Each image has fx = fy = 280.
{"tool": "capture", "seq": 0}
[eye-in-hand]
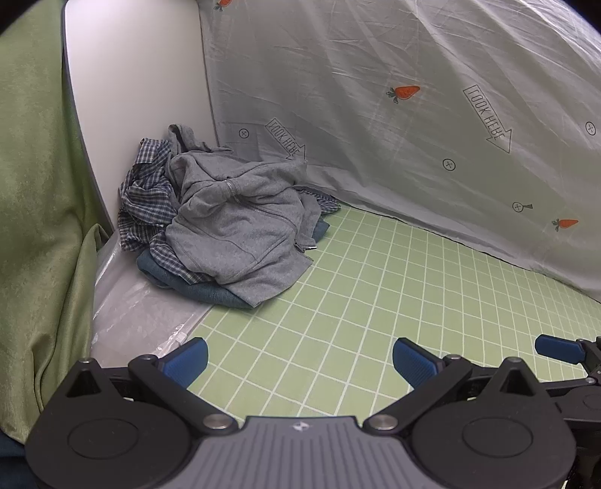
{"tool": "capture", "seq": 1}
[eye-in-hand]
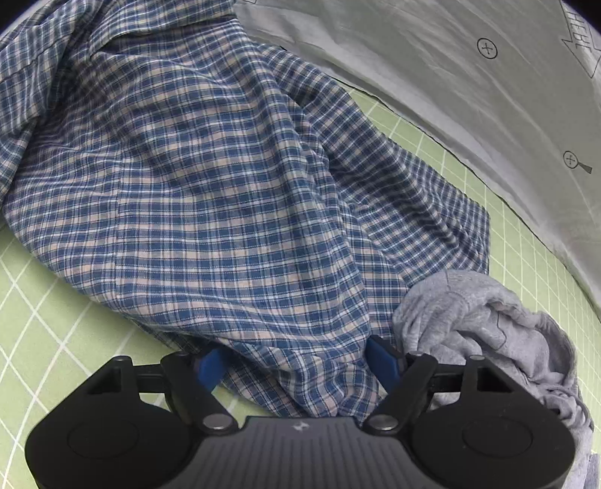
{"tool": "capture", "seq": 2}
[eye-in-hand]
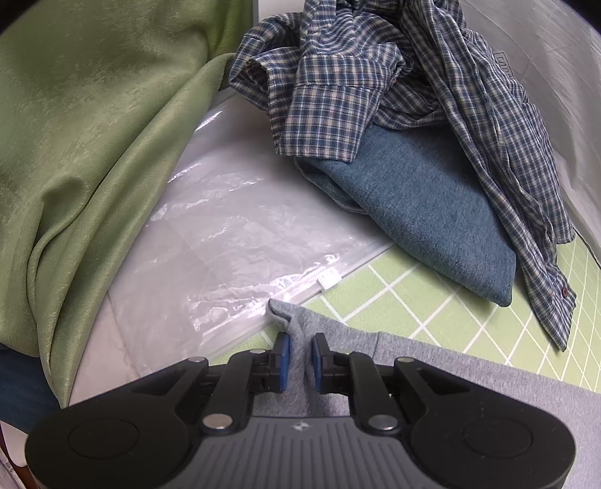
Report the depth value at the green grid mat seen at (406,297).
About 8.0 inches.
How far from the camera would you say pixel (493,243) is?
About 8.4 inches.
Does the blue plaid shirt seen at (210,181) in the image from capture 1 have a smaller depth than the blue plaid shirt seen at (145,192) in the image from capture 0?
Yep.
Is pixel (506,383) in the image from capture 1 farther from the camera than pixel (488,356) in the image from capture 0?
Nope.
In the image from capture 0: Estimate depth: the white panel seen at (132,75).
About 15.5 inches.
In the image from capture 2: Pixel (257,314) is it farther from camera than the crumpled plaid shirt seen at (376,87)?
Nope.
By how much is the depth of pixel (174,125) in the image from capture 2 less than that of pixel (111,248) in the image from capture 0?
9.6 inches.
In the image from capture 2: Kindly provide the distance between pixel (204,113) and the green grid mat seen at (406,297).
About 10.0 inches.
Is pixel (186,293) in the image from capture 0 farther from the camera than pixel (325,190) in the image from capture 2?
Yep.
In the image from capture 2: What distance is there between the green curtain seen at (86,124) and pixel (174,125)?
About 5.4 inches.
